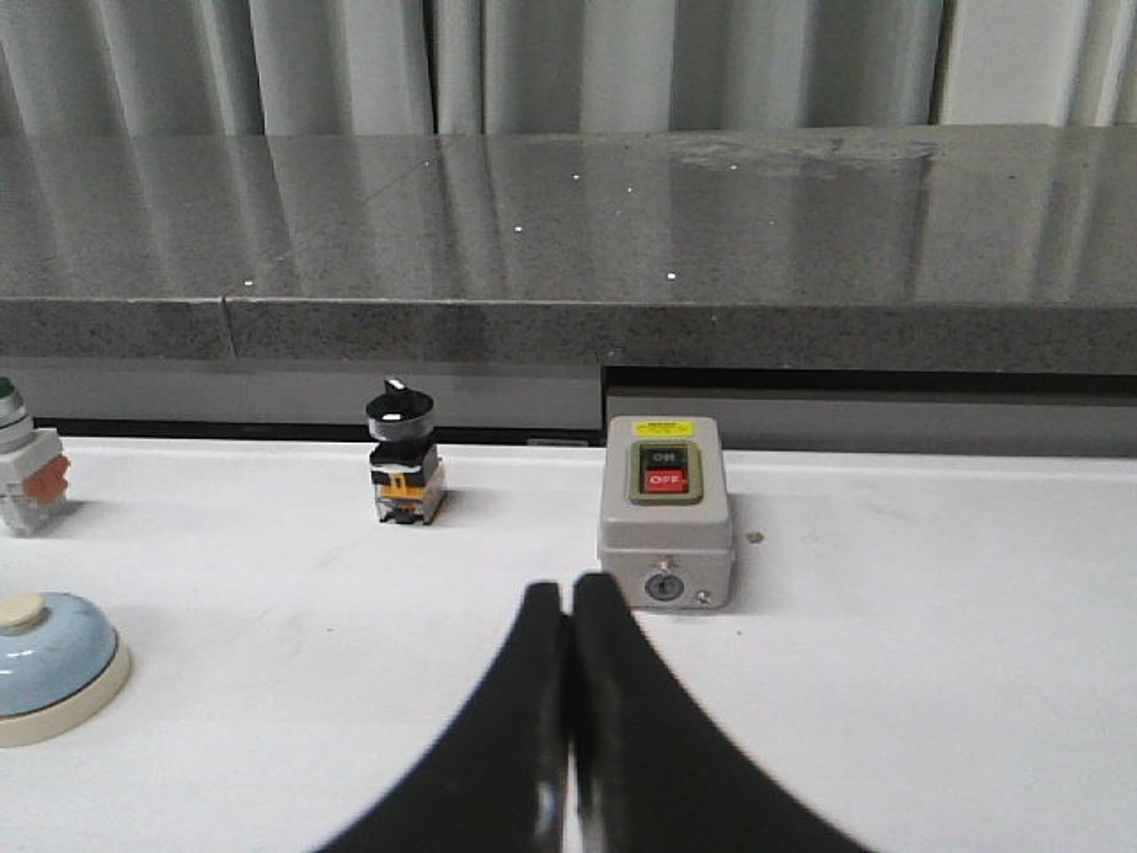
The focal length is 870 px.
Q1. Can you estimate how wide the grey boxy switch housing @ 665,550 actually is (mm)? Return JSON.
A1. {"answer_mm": 55}

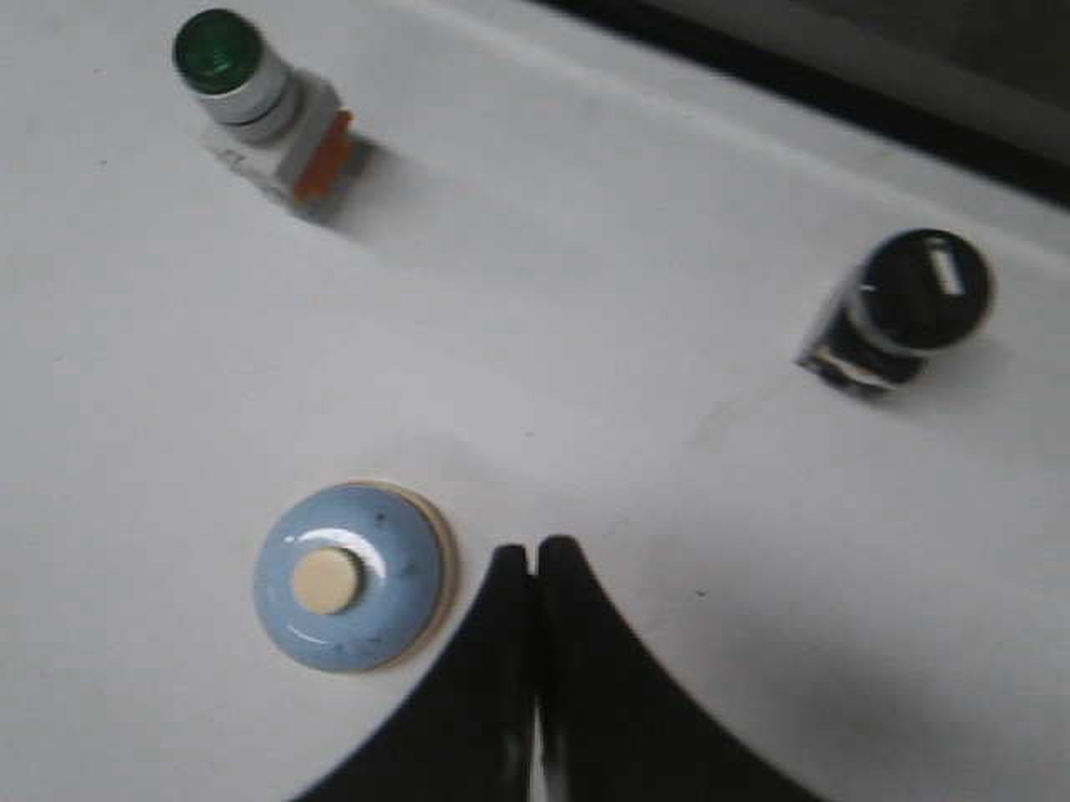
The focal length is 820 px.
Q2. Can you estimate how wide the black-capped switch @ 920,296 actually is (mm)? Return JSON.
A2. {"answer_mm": 30}

